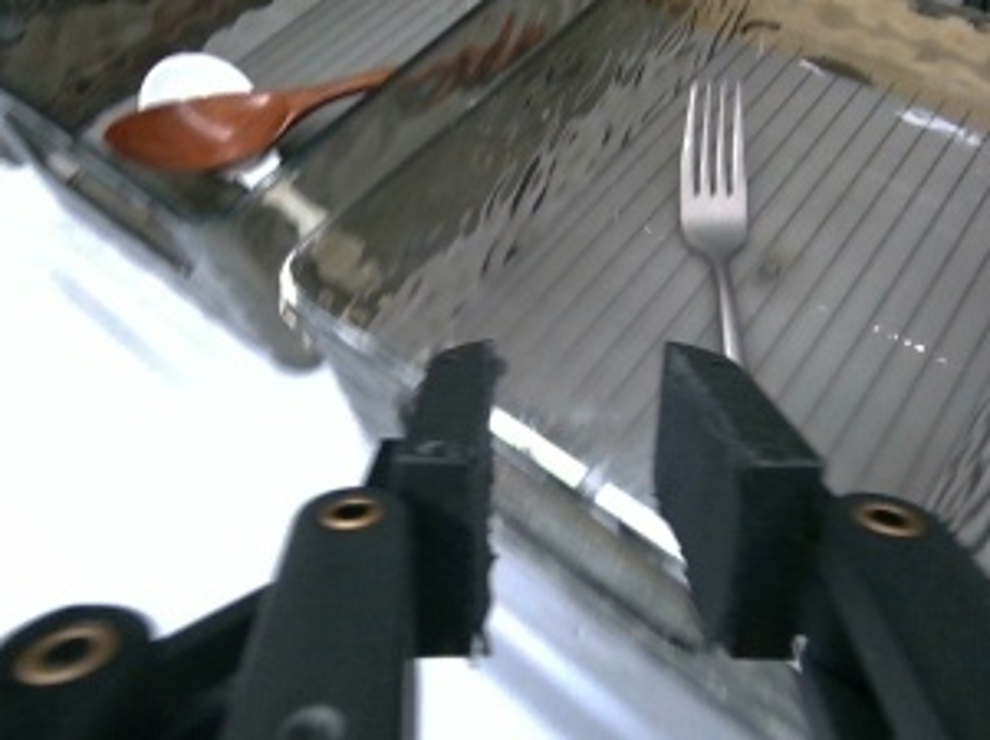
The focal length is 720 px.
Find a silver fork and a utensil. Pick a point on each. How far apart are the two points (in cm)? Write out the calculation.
Silver fork: pixel (712, 146), depth ≈ 27.6 cm
Utensil: pixel (202, 133), depth ≈ 26.3 cm
Gap in the image plane ≈ 19.2 cm
Depth gap = 27.6 - 26.3 = 1.3 cm
Straight-line distance = √(gap in the image plane² + depth gap²) = √(19.2² + 1.3²) = 19.2 cm
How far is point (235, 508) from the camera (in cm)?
21.3
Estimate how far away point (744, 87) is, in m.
0.30
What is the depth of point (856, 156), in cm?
27.1
